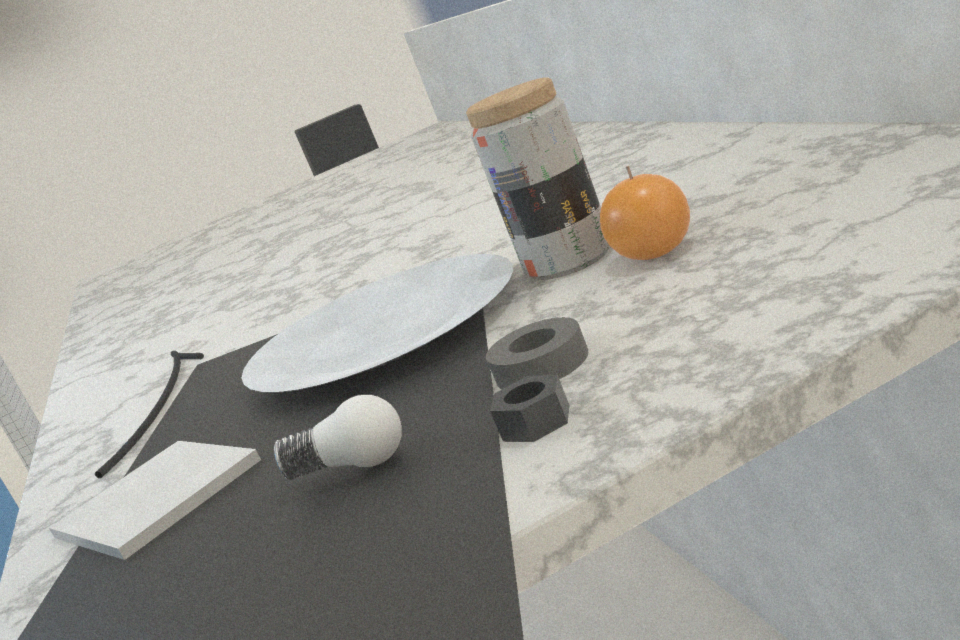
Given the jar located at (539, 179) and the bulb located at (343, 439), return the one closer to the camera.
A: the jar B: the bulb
B: the bulb
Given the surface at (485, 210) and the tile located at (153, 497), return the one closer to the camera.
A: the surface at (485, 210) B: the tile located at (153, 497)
B: the tile located at (153, 497)
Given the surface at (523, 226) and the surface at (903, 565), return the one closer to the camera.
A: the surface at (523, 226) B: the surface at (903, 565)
A: the surface at (523, 226)
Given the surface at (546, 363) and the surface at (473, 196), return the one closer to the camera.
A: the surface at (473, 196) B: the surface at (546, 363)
B: the surface at (546, 363)
